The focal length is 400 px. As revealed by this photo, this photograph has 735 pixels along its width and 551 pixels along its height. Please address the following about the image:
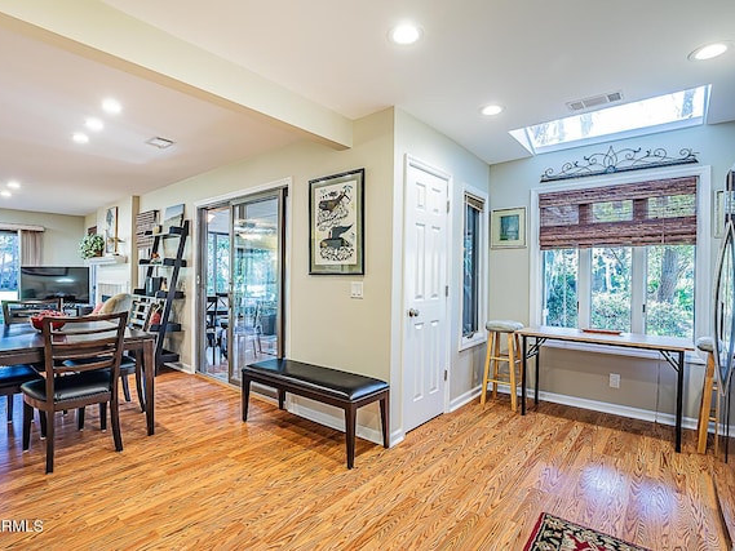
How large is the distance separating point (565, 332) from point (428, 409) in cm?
140

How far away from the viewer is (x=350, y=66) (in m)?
2.37

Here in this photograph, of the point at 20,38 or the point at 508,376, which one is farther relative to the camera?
the point at 508,376

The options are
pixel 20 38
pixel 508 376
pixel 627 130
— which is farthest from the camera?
pixel 508 376

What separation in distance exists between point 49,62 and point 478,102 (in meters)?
2.69

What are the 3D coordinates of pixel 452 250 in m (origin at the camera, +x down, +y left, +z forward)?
(-0.23, -0.78, 3.71)

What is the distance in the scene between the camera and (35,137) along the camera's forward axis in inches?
134

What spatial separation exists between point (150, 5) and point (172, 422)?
117 inches

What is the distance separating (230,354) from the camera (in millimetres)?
4351

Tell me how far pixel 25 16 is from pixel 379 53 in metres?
1.60

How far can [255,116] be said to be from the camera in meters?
2.57

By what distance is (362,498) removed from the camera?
7.33 feet

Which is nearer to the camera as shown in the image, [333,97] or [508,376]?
[333,97]

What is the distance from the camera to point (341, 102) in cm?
285

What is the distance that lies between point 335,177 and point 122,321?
1.88m

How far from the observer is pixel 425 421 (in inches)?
132

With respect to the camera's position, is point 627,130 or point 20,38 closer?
point 20,38

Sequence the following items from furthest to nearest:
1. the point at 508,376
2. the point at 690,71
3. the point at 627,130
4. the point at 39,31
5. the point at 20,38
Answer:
the point at 508,376
the point at 627,130
the point at 690,71
the point at 20,38
the point at 39,31

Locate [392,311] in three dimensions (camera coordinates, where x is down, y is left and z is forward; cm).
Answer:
(26, -17, 292)

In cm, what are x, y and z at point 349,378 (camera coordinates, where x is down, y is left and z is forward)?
(74, 13, 287)

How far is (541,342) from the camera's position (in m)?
3.97

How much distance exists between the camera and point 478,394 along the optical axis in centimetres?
419

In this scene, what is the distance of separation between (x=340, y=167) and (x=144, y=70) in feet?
5.11
